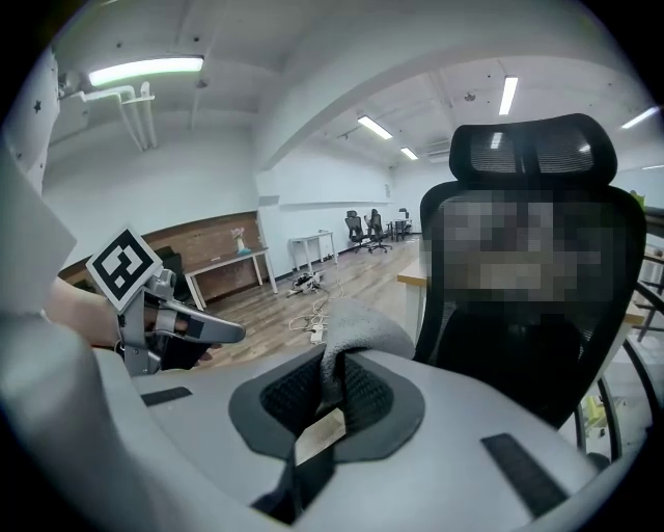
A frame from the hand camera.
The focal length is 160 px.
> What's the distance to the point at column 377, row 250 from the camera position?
422.3 cm, roughly.
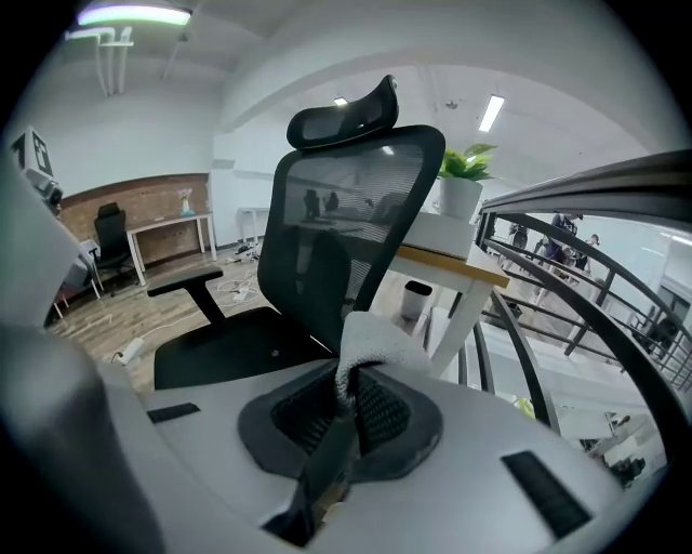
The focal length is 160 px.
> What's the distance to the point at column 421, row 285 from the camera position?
130.9 cm, roughly.
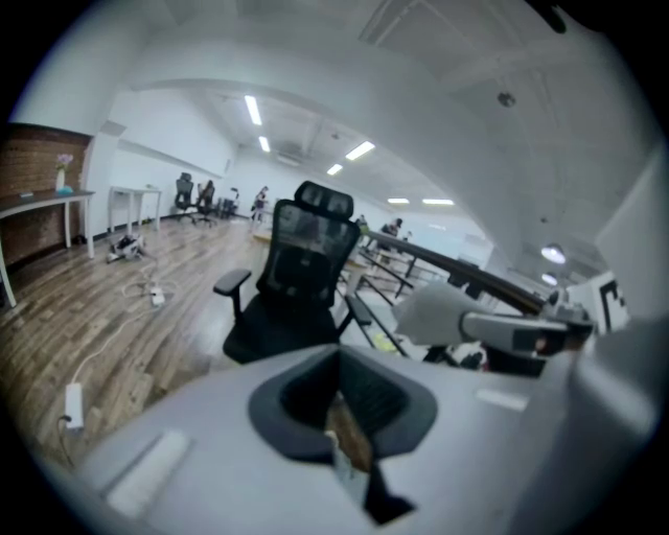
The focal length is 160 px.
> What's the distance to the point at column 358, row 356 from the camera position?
8.9 cm, roughly.
